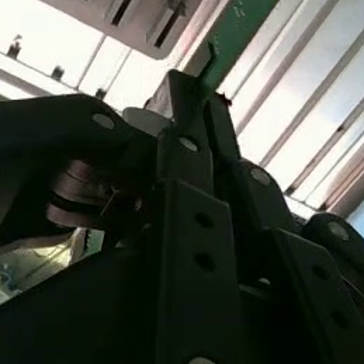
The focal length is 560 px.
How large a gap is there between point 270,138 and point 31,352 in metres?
0.44

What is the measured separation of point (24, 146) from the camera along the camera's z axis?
9.7cm

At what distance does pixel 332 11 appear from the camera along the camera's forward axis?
0.43 meters

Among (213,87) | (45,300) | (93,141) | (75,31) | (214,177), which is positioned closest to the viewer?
(45,300)

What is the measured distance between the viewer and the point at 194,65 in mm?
172

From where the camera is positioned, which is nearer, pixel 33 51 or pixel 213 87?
pixel 213 87

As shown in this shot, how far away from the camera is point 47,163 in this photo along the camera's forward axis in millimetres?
104

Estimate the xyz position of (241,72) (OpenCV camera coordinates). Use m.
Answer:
(0.049, -0.091, 0.460)

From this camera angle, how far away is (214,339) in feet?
0.24

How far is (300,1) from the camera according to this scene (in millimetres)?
426

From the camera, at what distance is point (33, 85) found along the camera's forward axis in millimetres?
463

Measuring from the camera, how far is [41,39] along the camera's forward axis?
438 mm

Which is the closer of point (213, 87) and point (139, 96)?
point (213, 87)

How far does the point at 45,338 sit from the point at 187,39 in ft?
1.30

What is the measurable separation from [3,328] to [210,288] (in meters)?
0.03

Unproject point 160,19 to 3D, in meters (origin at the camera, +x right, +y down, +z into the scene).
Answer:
(-0.016, -0.120, 0.402)

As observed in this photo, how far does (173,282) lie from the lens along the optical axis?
8.0cm

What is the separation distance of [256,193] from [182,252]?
4.2 cm

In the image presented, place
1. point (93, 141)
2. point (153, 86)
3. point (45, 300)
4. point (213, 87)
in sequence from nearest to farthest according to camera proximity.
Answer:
point (45, 300) → point (93, 141) → point (213, 87) → point (153, 86)

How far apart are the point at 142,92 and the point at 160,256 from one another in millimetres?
395

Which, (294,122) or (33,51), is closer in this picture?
(33,51)

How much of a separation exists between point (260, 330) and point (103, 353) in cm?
2.8

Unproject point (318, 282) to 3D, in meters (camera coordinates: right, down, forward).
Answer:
(0.023, 0.017, 0.096)
